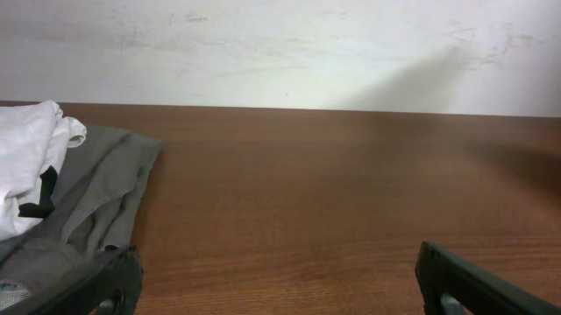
Is the grey garment at pixel x=102, y=180 lost if only the right half of the frame is kept?
yes
To move the grey garment at pixel x=102, y=180 closer to the middle of the picture, which way would it have to go, left or right?
right
Which side should I shove the white garment at pixel x=38, y=134 from, left or right, so it slides out of the frame across the closer side edge?
right
